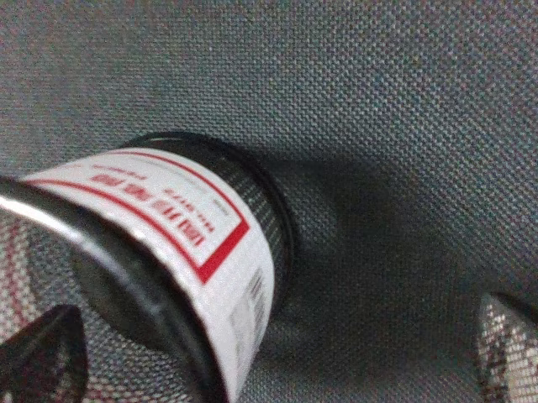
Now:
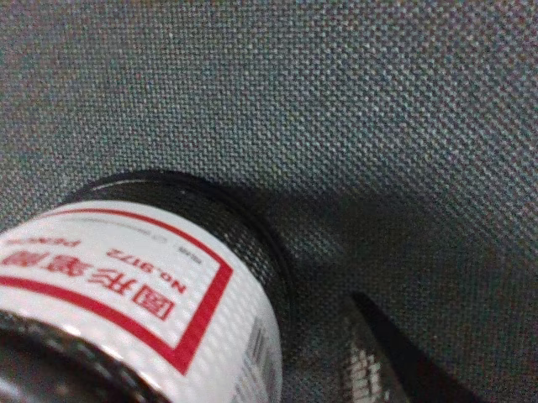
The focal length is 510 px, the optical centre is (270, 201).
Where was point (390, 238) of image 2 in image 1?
[386, 216]
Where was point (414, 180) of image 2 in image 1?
[406, 168]
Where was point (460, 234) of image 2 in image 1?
[443, 212]
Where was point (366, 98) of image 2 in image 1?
[367, 100]
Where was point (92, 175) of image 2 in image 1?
hidden
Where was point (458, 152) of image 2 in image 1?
[441, 144]
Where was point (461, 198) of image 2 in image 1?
[443, 182]
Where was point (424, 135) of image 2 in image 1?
[414, 130]
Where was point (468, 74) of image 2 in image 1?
[449, 81]
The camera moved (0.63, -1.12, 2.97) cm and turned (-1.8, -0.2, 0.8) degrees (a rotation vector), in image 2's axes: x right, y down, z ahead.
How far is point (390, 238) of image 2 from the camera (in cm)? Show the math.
Same point in image 1: (386, 216)
Lens distortion: small
With the camera's turn undone = (386, 216) rotated by (1.8, 0.2, -0.8) degrees = (388, 198)
Parallax in y = 198 - 238 = -40 px
Pixels from centre = 198 - 201 = -3 px
Depth = (focal length · move down - pixels from centre · move ahead) / parallax = (510 · (-1.12) - (-3) · 2.97) / (-40) = (-571.2 - (-8.91)) / (-40) = -562.29 / (-40) = 14.1 cm
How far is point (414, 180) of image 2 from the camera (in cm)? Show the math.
Same point in image 1: (406, 168)
Lens distortion: small
With the camera's turn undone = (406, 168) rotated by (1.8, 0.2, -0.8) degrees = (408, 150)
Parallax in y = 150 - 180 = -30 px
Pixels from centre = 150 - 201 = -51 px
Depth = (focal length · move down - pixels from centre · move ahead) / parallax = (510 · (-1.12) - (-51) · 2.97) / (-30) = (-571.2 - (-151.47)) / (-30) = -419.73 / (-30) = 14.0 cm
